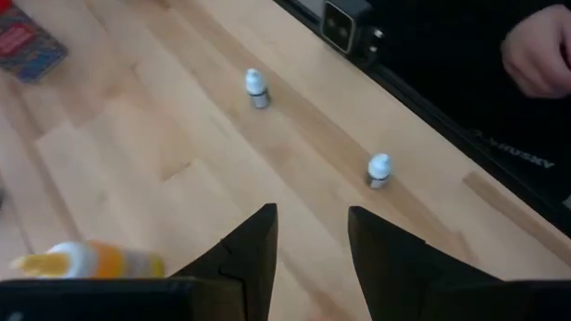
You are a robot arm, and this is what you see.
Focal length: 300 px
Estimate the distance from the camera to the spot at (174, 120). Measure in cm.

31.8

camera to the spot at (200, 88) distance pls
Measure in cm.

33.1

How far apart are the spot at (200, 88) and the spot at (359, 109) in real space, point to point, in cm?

17.3

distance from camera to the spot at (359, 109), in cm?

29.9

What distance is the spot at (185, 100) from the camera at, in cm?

32.7

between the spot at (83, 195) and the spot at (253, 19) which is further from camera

spot at (253, 19)

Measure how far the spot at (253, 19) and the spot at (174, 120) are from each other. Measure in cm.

15.6

